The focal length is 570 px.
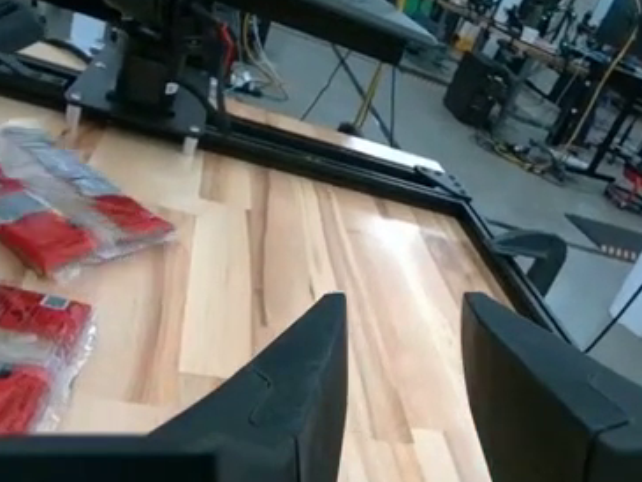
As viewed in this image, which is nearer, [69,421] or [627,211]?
[69,421]

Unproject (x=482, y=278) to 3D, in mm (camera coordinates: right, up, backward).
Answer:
(159, -37, -553)

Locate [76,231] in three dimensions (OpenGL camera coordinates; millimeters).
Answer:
(-159, 7, -383)

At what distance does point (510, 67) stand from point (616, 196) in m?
1.332

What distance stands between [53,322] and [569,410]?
29.4cm

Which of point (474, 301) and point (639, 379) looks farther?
point (639, 379)

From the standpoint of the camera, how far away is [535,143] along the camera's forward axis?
13.814 feet

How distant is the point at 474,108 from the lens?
442.8 cm

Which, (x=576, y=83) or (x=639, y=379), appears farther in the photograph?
(x=576, y=83)

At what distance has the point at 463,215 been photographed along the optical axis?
2.128 ft

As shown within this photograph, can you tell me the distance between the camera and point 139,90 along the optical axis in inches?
21.52

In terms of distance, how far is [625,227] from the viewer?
11.914 ft

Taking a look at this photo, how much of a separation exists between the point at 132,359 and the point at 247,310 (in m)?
0.090

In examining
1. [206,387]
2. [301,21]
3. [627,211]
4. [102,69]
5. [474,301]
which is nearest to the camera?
[474,301]

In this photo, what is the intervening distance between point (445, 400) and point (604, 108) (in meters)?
4.487

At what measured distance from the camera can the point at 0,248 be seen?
355mm

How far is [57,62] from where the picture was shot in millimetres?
585

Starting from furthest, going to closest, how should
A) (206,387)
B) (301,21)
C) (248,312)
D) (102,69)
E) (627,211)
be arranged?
(627,211) → (301,21) → (102,69) → (248,312) → (206,387)

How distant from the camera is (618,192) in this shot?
402.9cm

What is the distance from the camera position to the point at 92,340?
1.045ft

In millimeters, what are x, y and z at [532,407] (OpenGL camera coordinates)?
(27, -21, -72)

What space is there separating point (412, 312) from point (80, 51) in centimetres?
48.9

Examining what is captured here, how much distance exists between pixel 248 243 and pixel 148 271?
9.4 cm
